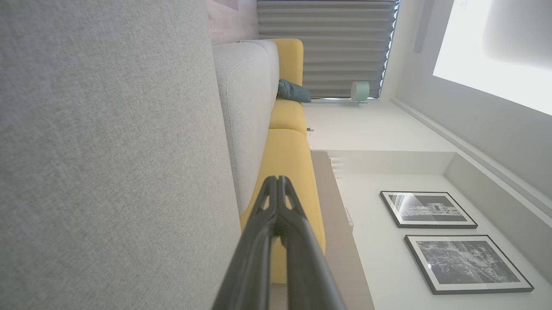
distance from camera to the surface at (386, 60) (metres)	3.34
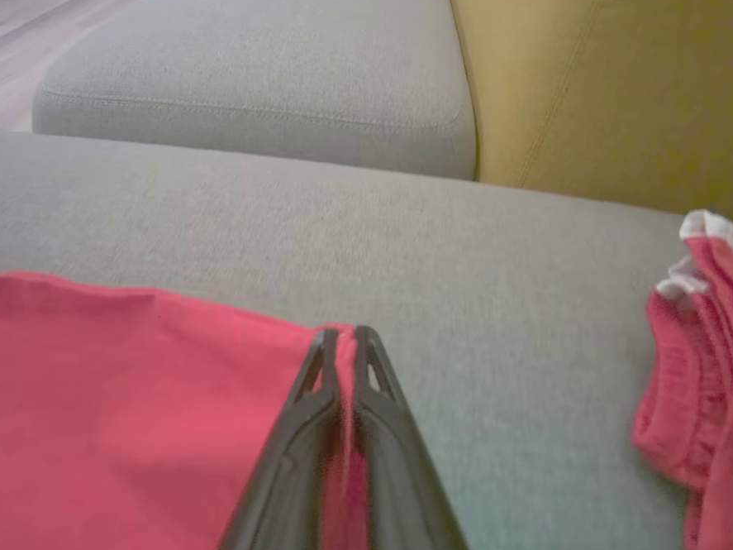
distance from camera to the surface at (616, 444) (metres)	0.17
